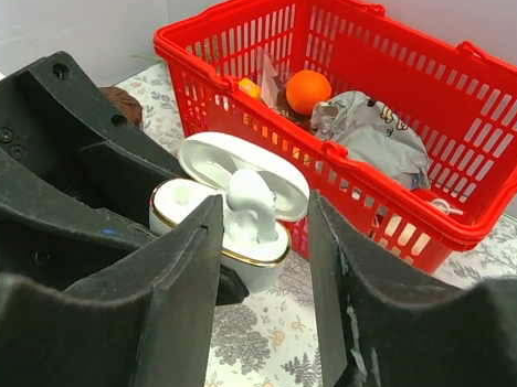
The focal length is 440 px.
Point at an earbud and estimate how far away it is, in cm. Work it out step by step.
Position in the image: (250, 193)
Endpoints: (229, 206), (273, 206)
Size in the image = 273 − 229 = 44 px
True size ≈ 1.5 cm
Depth = focal length × true size ÷ size in the image = 440 × 1.5 ÷ 44 = 15.0 cm
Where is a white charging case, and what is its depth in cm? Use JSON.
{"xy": [210, 156], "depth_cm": 16.1}
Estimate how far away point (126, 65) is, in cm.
94.3
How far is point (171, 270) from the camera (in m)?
0.082
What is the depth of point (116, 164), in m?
0.183
